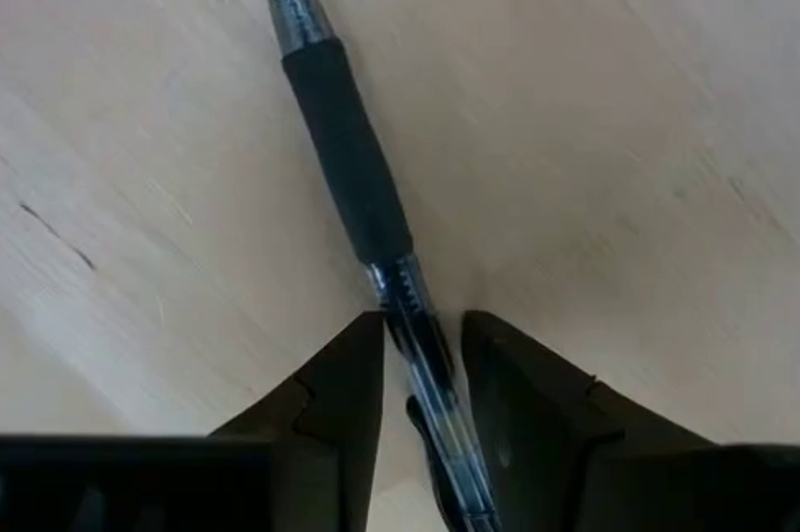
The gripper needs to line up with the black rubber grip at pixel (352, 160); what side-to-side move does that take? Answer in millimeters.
Estimate: 15 millimeters to the left.
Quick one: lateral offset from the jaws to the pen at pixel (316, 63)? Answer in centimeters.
Something like 2.1 centimeters to the left.
